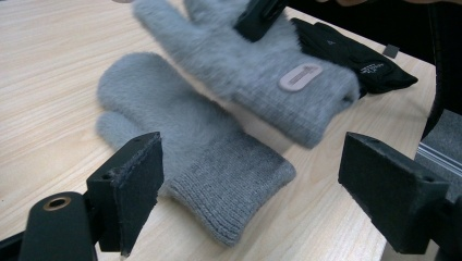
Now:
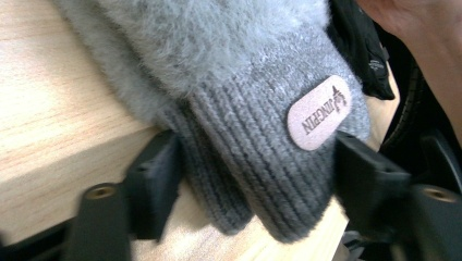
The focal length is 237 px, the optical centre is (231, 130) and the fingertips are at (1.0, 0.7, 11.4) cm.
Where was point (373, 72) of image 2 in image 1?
[372, 74]
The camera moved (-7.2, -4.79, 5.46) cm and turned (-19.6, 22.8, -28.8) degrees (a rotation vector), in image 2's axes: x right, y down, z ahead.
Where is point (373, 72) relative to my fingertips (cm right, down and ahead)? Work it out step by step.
Same point in image 1: (372, 74)
Lens distortion: small
Corrected for the turn = (372, 74) rotated by (19.6, -22.8, 28.8) degrees = (301, 49)
Shift in x = 301 − 373 = -72 px
Pixels from centre = 301 − 231 = 70 px
Depth = (focal length × move right − pixels from centre × move ahead) ÷ shift = (237 × (-7.2) − 70 × 5.46) ÷ (-72) = (-1706.4 − 382.2) ÷ (-72) = -2088.6 ÷ (-72) = 29.0 cm
Right of the camera ≈ 17.5 cm
Down from the camera ≈ -7.2 cm
From the fingertips = (right, down, depth) − fingertips = (17.5, -7.2, 29.0) − (1.0, 0.7, 11.4) = (16.5, -7.9, 17.6) cm
Would the fingertips close on that exact spot? no
